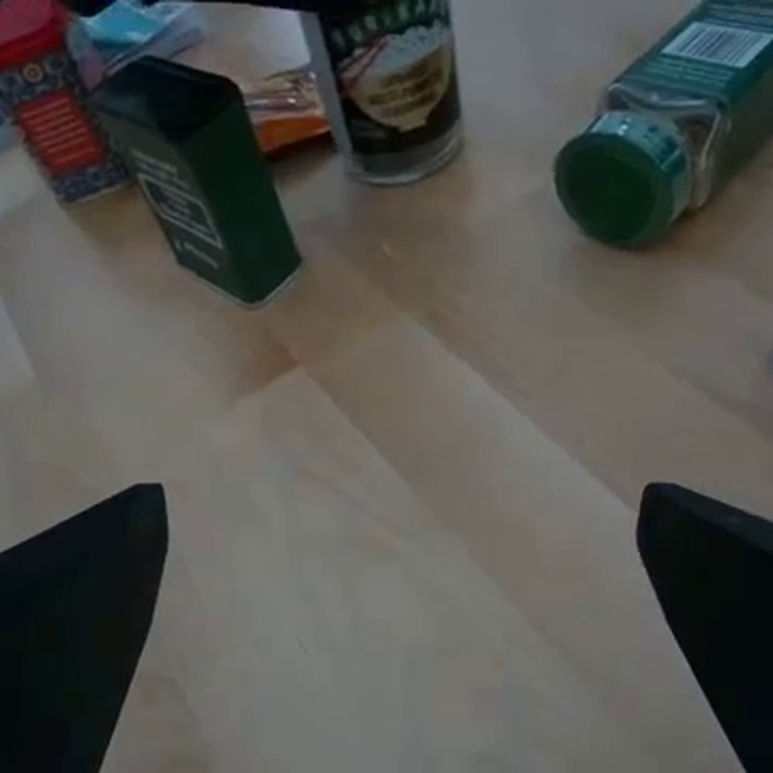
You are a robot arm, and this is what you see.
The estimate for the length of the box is 0.097 m.
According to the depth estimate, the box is 0.234 m from the camera.
